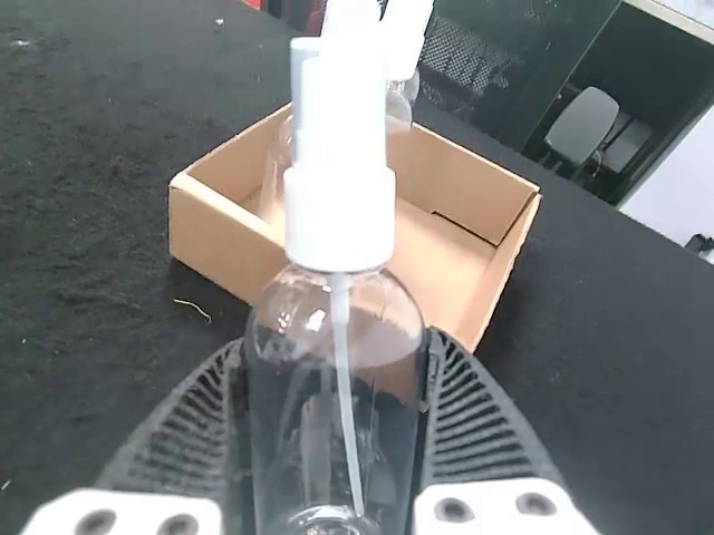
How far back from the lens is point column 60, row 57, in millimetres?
346 mm
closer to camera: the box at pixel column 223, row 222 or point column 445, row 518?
point column 445, row 518
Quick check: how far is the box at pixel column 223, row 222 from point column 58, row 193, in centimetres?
10.8 cm
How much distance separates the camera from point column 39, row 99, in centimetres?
31.3 cm
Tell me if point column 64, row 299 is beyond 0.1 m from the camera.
yes
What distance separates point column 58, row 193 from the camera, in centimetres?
26.8 cm
